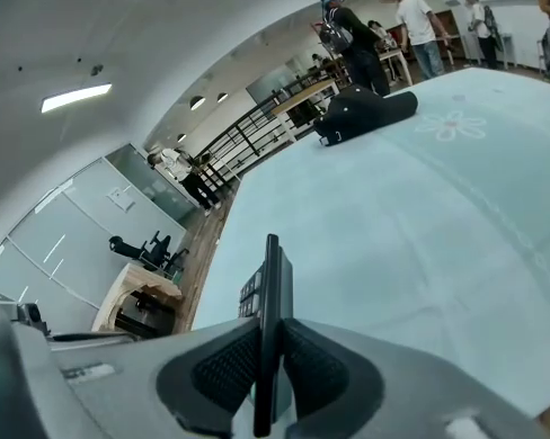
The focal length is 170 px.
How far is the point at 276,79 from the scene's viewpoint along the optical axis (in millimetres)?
6145

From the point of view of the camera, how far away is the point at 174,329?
1654 millimetres

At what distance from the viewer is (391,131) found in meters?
0.32

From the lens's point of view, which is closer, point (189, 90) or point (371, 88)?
point (371, 88)

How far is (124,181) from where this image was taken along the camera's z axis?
8.569 ft

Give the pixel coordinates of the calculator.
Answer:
(273, 304)

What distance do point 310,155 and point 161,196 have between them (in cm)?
409.3

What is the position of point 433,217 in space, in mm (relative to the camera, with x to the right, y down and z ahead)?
(183, -5, 155)

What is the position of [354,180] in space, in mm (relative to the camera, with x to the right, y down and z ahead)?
(140, -70, 282)

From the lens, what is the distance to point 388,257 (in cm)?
16.2

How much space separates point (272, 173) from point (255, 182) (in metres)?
0.07

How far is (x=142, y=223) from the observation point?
2.69m

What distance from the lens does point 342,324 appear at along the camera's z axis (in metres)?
0.14

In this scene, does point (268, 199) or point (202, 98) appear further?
point (202, 98)

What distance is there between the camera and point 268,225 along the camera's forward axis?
0.34 metres

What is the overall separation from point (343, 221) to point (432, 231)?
0.380 feet

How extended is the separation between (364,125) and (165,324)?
2.74 metres

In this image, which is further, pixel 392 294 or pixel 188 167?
pixel 188 167
